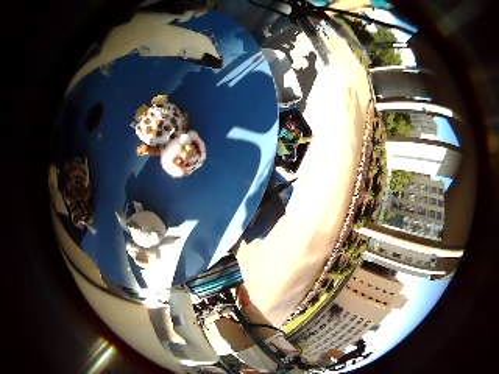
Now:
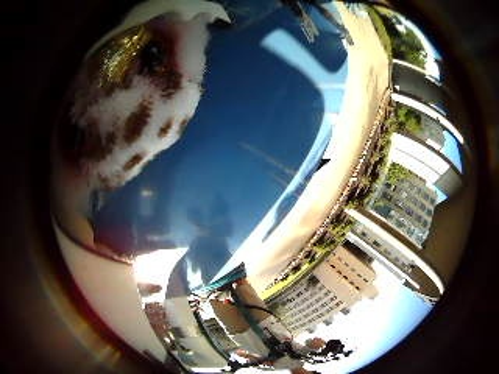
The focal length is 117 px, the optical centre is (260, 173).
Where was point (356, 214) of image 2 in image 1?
[367, 231]
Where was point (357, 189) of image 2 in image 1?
[363, 206]
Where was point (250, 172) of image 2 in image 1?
[226, 182]
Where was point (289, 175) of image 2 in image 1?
[247, 184]
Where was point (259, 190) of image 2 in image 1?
[232, 191]
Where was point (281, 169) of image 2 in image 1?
[242, 181]
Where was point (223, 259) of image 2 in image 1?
[218, 237]
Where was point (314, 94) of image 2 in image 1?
[252, 146]
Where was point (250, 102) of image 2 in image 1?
[223, 156]
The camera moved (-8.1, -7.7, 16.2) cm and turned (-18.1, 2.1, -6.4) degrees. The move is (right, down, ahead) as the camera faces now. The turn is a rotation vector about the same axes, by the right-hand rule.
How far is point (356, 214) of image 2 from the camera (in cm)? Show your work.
Same point in image 1: (367, 231)
Lens distortion: too large to triangulate
Estimated depth ~ 365.9 cm
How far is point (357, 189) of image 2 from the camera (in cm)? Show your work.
Same point in image 1: (363, 206)
Lens distortion: too large to triangulate
Estimated depth ~ 391.8 cm
